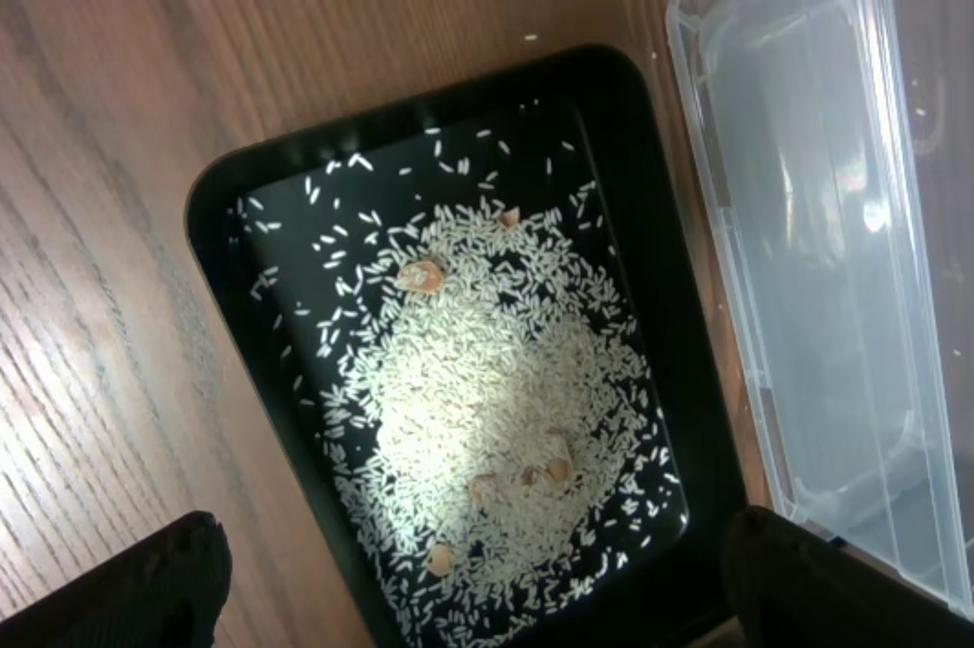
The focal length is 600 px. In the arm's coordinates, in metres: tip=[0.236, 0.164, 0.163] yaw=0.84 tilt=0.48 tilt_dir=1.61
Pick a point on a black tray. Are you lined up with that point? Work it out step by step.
Black tray: pixel (647, 610)
Where the gripper would land: (330, 358)
Error right in the picture ~ 0.164 m
Error up in the picture ~ -0.146 m
Picture right, in the arm's axes = (cos(yaw), sin(yaw)) = (cos(0.84), sin(0.84)) = (0.667, 0.745)
Picture up, in the arm's axes = (-sin(yaw), cos(yaw)) = (-0.745, 0.667)
Move = error right * picture right + error up * picture up = 0.164 * (0.667, 0.745) + (-0.146) * (-0.745, 0.667) = (0.218, 0.025) m
Target = tip + move = (0.236, 0.164) + (0.218, 0.025) = (0.454, 0.189) m
Length of the move = sqrt(0.218**2 + 0.025**2) = 0.219 m
Lined up (within 0.02 m)? 0.219 >= 0.02, so no
